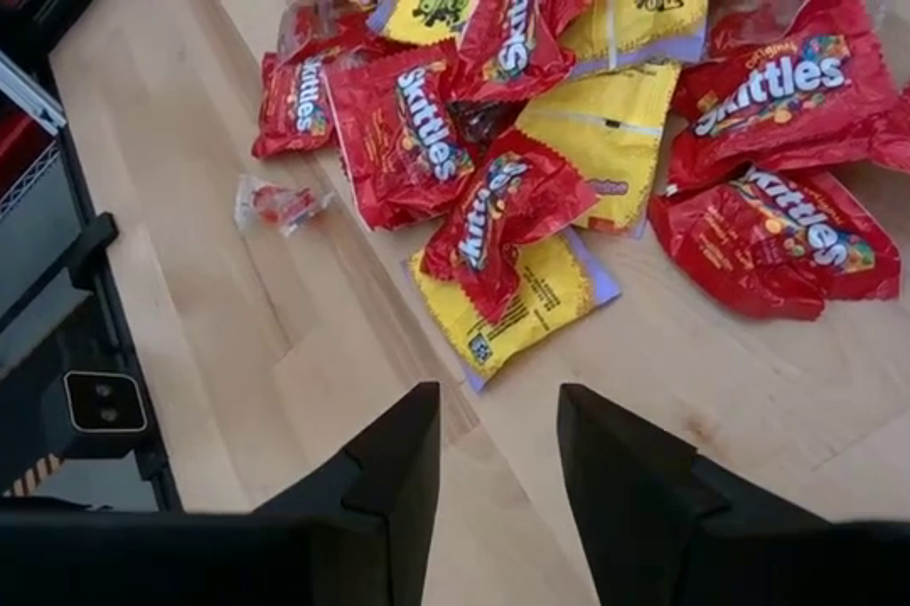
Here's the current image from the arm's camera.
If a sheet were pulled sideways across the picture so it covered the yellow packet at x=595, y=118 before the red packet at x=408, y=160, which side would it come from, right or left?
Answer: Right
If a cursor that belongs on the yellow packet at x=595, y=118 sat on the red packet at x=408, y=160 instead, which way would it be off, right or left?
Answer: Left
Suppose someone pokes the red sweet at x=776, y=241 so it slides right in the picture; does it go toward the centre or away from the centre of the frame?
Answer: Away from the centre
